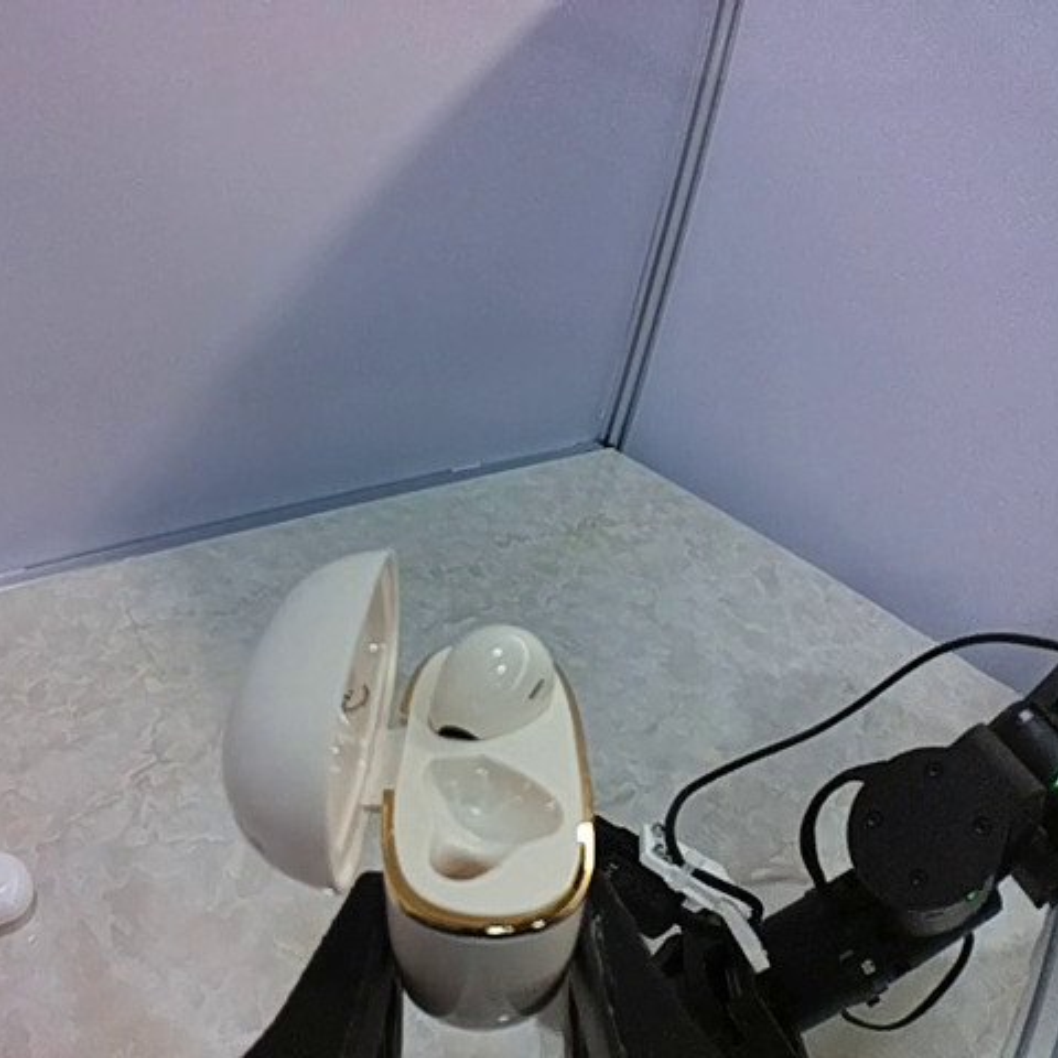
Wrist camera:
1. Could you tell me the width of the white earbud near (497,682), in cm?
Around 1.4 cm across.
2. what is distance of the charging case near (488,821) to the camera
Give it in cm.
The camera is 7.4 cm from the charging case near (488,821).
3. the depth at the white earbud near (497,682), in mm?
About 92 mm from the camera.
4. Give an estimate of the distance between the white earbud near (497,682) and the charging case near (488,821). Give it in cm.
About 2.1 cm apart.
